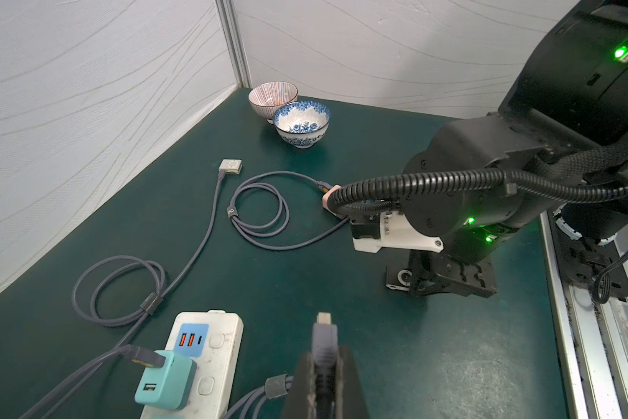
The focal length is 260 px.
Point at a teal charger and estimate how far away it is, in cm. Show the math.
Pixel: (164, 387)
Opposite edges: (143, 373), (190, 387)
Size in the image = √((190 - 143)² + (387 - 373)²) = 49 px
Actual size ≈ 4.6 cm
Distance = focal length · actual size / size in the image = 260 · 4.6 / 49 = 24.4 cm
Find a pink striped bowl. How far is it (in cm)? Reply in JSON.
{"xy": [272, 94], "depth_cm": 62.2}
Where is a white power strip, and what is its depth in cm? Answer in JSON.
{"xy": [205, 336], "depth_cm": 29.5}
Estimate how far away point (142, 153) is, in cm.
55.7
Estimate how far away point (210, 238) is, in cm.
42.2
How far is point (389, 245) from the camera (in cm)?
26.3
